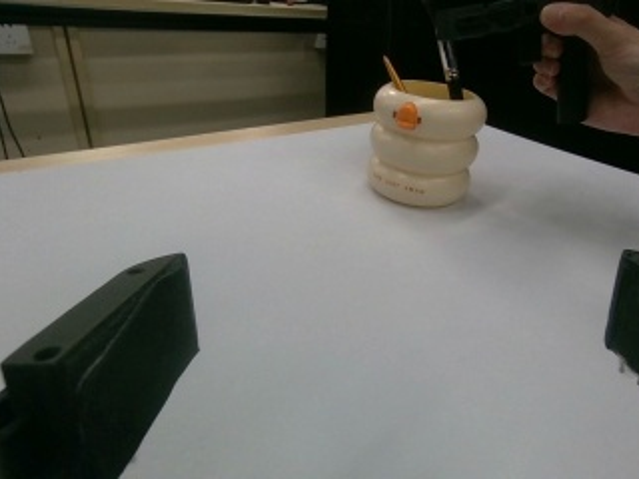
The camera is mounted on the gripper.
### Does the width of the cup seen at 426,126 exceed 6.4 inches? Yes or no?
no

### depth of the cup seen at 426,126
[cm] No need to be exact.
36 centimeters

